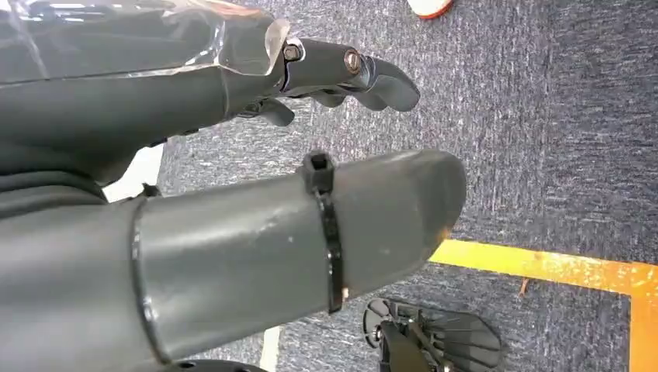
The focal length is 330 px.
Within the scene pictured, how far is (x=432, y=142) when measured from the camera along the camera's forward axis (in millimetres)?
632

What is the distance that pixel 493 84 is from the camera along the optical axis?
58.9 cm

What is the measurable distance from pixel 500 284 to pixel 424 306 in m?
0.135

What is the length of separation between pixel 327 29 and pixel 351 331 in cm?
69.2

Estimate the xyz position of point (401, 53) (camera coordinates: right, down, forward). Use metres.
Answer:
(0.140, -0.281, 0.693)

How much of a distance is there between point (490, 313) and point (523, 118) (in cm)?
32.9

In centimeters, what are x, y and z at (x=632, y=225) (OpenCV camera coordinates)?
(42.0, 5.3, 46.4)

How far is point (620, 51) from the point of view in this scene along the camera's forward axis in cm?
50.0

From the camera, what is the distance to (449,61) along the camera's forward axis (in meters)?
0.636

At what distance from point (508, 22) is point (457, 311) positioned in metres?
0.520

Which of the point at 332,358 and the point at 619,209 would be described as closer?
the point at 619,209

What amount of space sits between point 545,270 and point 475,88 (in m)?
0.332

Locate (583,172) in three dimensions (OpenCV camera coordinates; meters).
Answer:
(0.380, -0.023, 0.501)

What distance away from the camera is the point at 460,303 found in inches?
22.19

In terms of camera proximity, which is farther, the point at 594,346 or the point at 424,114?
the point at 424,114

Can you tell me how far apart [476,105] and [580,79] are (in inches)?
6.16

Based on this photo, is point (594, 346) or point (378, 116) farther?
point (378, 116)

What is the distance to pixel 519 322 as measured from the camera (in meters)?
0.516

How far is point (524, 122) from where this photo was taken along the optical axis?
1.814 feet

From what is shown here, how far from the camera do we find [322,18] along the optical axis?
82.2 cm

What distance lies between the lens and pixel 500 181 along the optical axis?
56.0 centimetres
